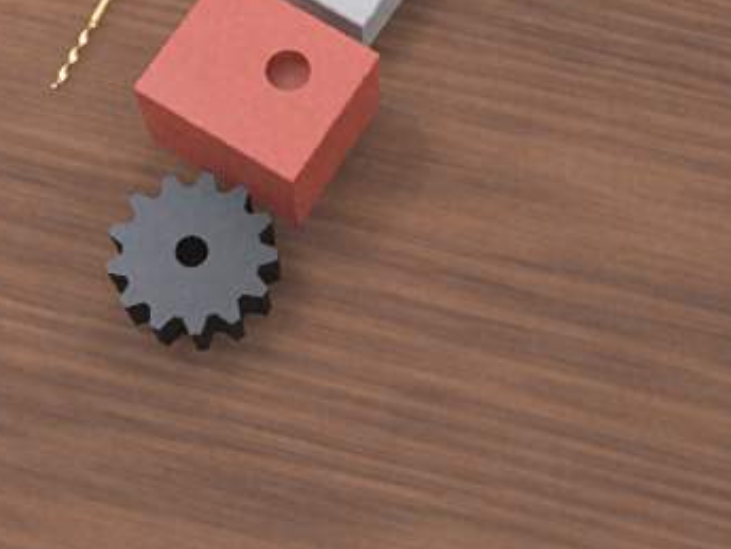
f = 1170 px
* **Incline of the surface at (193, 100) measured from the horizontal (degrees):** 0 degrees
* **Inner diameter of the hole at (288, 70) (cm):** 1.5 cm
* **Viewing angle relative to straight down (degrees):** 18 degrees
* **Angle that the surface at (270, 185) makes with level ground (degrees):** 90 degrees
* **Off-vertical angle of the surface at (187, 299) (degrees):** 90 degrees
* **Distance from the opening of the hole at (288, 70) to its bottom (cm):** 0.8 cm
